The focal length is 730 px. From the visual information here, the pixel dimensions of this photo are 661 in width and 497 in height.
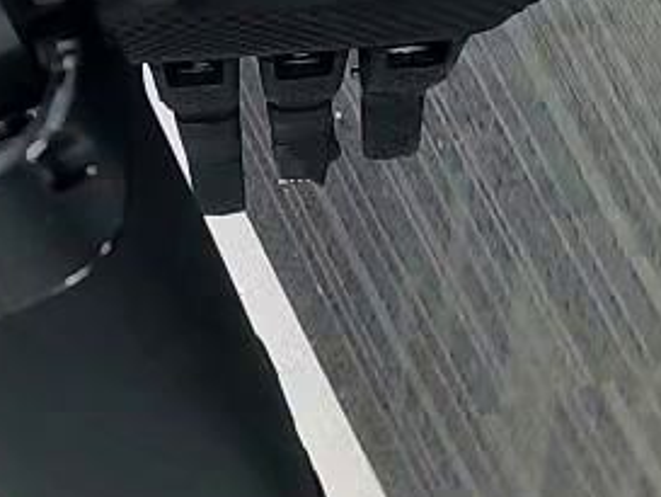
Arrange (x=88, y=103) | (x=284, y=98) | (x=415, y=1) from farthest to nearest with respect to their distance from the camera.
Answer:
(x=284, y=98) → (x=415, y=1) → (x=88, y=103)

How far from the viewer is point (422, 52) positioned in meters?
0.132

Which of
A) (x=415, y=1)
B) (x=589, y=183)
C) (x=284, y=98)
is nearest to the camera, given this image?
(x=415, y=1)

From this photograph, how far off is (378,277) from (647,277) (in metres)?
0.246

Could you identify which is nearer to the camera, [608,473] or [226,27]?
[226,27]

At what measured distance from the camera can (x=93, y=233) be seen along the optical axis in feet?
0.213

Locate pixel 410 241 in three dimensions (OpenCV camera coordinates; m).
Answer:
(0.080, -0.009, 0.783)

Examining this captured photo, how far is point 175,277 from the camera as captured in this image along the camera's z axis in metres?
0.074

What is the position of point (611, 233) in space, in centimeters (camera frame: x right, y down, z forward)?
(24.0, -1.4, 69.6)

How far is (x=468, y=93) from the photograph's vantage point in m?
0.727

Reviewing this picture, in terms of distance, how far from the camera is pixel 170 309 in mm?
73

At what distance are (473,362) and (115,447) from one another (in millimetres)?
728

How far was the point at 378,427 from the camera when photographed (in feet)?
2.756

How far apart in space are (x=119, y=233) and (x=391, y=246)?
2.398 feet

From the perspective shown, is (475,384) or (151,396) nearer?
(151,396)

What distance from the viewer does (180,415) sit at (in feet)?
0.252

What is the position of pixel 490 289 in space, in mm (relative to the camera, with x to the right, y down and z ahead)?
(152, 39, 756)

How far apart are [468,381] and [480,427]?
0.048m

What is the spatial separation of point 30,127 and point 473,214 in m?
0.708

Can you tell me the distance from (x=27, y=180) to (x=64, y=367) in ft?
0.066

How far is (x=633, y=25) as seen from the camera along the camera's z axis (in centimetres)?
65.5

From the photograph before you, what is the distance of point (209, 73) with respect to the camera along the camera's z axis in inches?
5.24

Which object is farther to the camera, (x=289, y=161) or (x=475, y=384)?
(x=475, y=384)
